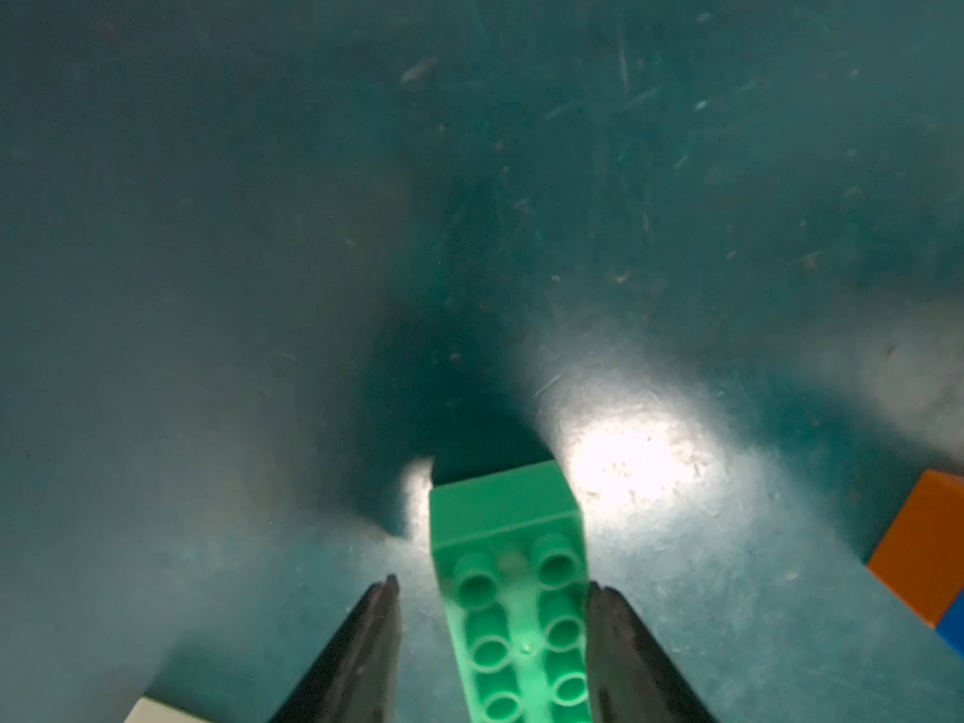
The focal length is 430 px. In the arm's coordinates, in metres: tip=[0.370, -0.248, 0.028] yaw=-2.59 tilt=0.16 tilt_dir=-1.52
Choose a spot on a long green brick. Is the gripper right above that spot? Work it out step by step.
Long green brick: at (514, 636)
Going straight down, the gripper lands at: (496, 614)
Error right in the image ~ 0.003 m
Error up in the image ~ 0.003 m
Image right, in the arm's axes = (cos(yaw), sin(yaw)) = (cos(-2.59), sin(-2.59)) = (-0.852, -0.524)
Image up, in the arm's axes = (-sin(yaw), cos(yaw)) = (0.524, -0.852)
Move = error right * image right + error up * image up = 0.003 * (-0.852, -0.524) + 0.003 * (0.524, -0.852) = (-0.001, -0.004) m
New position = tip + move = (0.370, -0.248) + (-0.001, -0.004) = (0.369, -0.252) m
Length of the move = sqrt((-0.001)**2 + (-0.004)**2) = 0.004 m
Lined up (within 0.02 m)? 0.004 < 0.02, so yes
